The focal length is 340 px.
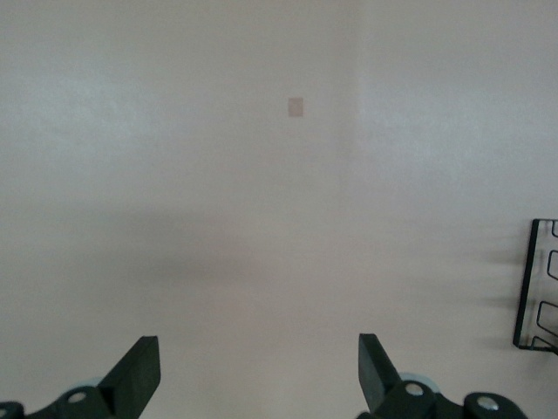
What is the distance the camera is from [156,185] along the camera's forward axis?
561 millimetres

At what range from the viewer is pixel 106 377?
11.6 cm

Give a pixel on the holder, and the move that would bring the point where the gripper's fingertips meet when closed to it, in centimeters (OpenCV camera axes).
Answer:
(536, 283), offset (44.1, 5.6, 40.2)

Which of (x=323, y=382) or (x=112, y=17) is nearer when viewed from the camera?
(x=112, y=17)

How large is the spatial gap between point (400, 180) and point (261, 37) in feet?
1.034

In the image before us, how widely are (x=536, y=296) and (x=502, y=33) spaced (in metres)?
0.431

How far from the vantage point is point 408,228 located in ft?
1.837

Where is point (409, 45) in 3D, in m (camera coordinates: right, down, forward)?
(0.198, -0.260, 0.521)

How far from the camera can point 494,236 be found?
55.8 centimetres

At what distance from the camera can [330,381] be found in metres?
0.601

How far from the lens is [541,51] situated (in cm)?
51.7

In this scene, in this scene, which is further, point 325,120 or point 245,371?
point 245,371

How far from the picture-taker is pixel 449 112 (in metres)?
0.533

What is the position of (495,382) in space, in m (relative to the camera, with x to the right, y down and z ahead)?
(0.379, 0.300, 0.593)

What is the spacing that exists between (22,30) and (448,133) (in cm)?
69.7

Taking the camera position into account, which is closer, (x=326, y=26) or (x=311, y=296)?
(x=326, y=26)

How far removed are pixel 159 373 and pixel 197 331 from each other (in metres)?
0.468

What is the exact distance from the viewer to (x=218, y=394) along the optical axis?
0.610m
